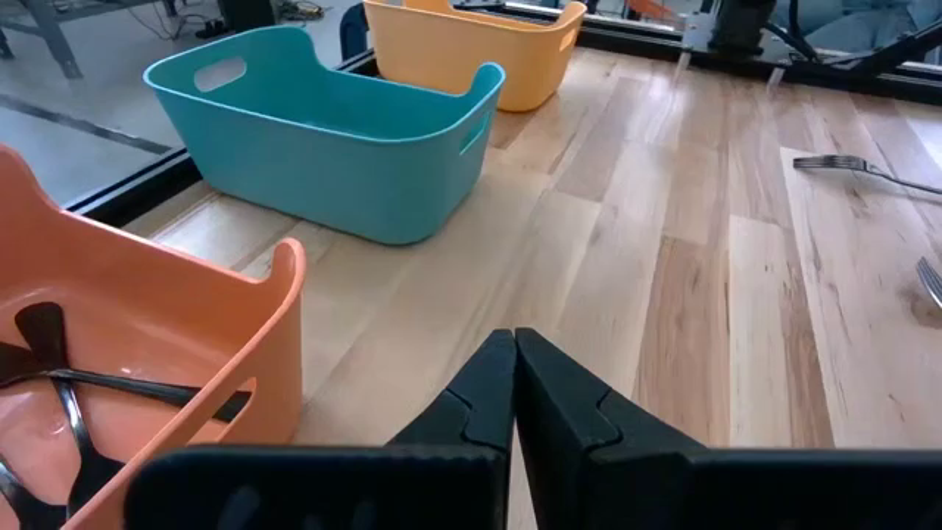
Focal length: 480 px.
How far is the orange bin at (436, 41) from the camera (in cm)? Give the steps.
True size ≈ 18.9 cm
Opposite edges: (375, 54), (568, 56)
Apparent size = √((568 - 375)² + (56 - 54)²) = 193 px
Depth = focal length × true size / apparent size = 480 × 18.9 / 193 = 47.0 cm
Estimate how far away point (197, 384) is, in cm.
20.6
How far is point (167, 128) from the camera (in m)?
2.254
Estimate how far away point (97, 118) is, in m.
2.307
